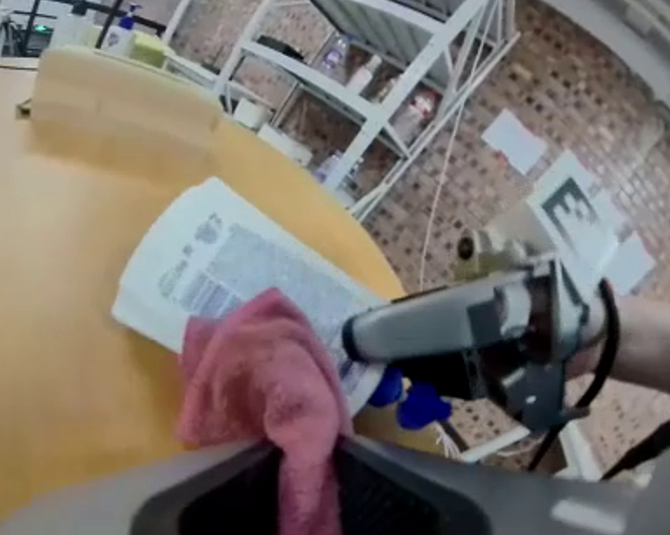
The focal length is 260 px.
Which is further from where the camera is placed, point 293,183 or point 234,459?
point 293,183

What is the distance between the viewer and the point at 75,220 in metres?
0.136

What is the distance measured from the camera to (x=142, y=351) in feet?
0.371

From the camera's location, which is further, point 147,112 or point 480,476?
point 147,112

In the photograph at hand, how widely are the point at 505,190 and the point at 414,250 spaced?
1.920ft

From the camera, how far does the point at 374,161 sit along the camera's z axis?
1.567 metres

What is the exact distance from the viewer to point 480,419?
149.0cm

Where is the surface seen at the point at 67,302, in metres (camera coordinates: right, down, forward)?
(-0.144, 0.014, 0.099)

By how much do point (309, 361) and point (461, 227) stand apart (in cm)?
150.7

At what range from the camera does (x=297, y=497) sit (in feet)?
0.234

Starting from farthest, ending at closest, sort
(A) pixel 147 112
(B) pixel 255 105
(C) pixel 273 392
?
1. (B) pixel 255 105
2. (A) pixel 147 112
3. (C) pixel 273 392

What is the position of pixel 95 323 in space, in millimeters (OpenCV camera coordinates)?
(-128, 26, 104)

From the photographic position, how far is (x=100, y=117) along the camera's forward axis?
0.213 metres

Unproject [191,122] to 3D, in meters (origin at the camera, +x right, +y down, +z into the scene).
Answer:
(-0.171, -0.187, 0.282)

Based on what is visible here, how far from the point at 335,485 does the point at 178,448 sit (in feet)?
0.243

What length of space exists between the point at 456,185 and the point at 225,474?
5.220 feet

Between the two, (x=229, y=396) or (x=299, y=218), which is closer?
(x=229, y=396)

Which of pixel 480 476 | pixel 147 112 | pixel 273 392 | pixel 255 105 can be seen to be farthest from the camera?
pixel 255 105

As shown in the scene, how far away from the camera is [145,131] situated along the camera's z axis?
253mm

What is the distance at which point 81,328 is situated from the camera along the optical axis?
0.096 metres

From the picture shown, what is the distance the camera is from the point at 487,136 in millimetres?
1286

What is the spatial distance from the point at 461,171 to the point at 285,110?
1233 mm

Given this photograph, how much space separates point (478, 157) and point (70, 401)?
65.57 inches
